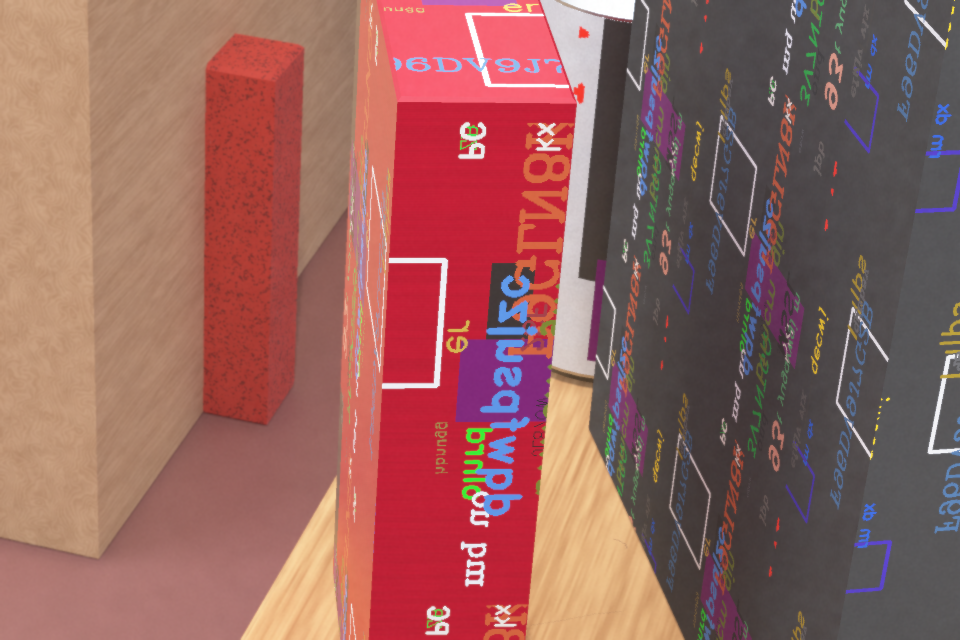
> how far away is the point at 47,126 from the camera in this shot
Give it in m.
1.684 m
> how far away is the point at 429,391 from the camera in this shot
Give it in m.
0.466 m
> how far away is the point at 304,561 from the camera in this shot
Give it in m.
0.603 m
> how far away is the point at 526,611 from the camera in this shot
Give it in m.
0.498 m
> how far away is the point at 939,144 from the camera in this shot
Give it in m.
0.423 m
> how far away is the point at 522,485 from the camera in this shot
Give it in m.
0.481 m
